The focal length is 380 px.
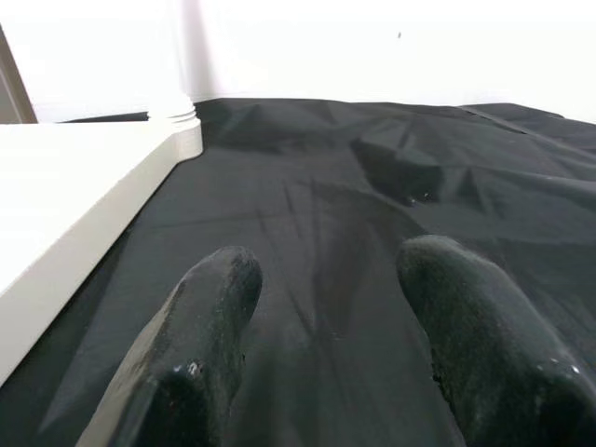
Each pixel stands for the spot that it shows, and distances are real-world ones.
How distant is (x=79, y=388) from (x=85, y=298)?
0.06 meters

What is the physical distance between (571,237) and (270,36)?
424 millimetres

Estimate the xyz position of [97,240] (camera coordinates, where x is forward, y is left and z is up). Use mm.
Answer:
(236, 126, -14)

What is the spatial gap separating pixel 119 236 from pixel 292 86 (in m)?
0.36

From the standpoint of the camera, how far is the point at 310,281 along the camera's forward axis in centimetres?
21.7

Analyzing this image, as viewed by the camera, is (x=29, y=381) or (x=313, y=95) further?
(x=313, y=95)

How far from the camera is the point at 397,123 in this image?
0.43 metres

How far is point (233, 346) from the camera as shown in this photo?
74 mm

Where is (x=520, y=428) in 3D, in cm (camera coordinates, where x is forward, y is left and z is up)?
(5.9, -3.5, -3.3)

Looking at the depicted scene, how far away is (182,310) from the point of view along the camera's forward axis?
0.07 meters

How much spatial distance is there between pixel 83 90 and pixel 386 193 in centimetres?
45.7

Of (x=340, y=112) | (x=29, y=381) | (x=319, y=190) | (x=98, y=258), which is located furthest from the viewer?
(x=340, y=112)

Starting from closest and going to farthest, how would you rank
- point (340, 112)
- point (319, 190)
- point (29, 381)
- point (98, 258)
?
1. point (29, 381)
2. point (98, 258)
3. point (319, 190)
4. point (340, 112)

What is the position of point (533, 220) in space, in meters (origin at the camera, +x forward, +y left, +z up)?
(0.254, -0.159, -0.001)

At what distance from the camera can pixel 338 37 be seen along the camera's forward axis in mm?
518

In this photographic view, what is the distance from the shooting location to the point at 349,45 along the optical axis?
0.53 m

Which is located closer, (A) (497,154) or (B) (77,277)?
(B) (77,277)

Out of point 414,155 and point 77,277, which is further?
point 414,155

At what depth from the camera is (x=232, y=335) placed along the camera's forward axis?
2.89 inches

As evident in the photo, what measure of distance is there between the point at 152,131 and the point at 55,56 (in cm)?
27.0

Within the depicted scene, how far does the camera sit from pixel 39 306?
185 mm

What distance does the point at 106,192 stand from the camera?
0.836 ft

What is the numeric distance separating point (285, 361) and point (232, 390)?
100 mm
